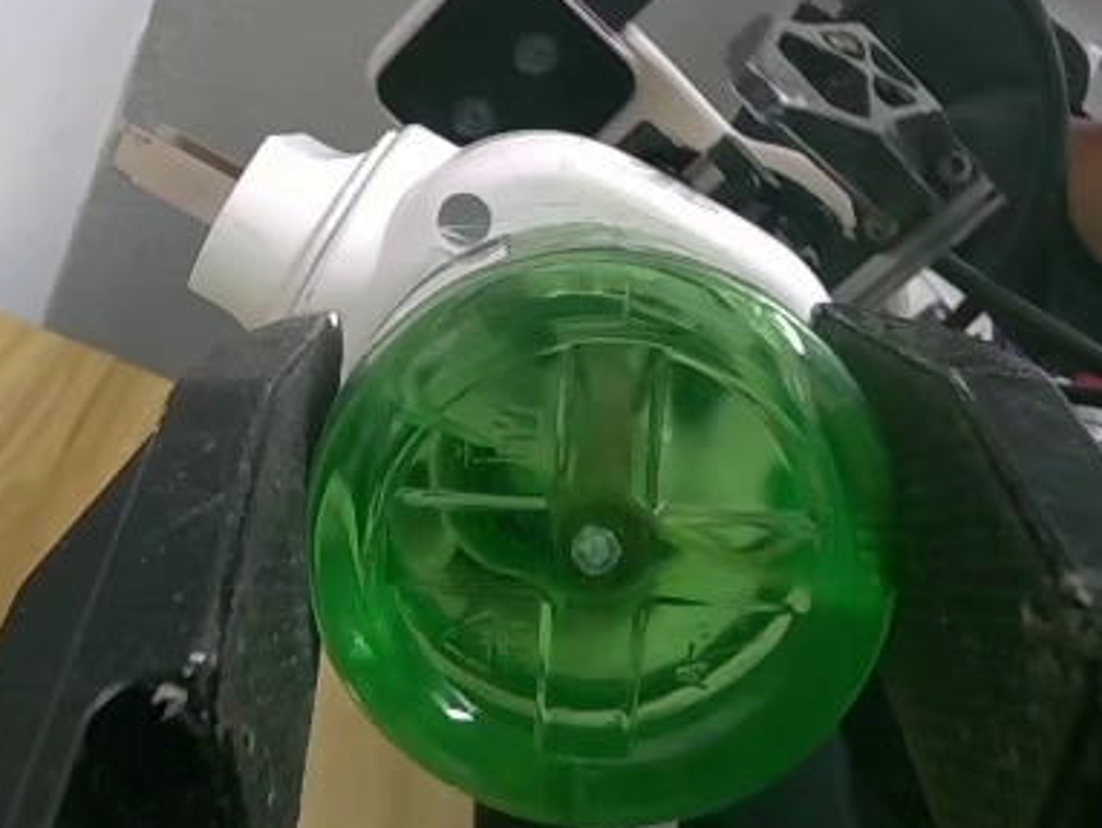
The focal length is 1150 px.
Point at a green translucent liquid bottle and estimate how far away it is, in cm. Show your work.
Position in the image: (598, 494)
Opposite edges: (601, 246), (601, 826)
Apparent size = 826 - 246 = 580 px
True size ~ 4.2 cm
Depth = focal length * true size / apparent size = 1150 * 4.2 / 580 = 8.3 cm
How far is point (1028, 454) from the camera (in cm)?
6.9
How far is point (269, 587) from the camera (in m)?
0.070
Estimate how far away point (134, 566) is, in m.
0.064
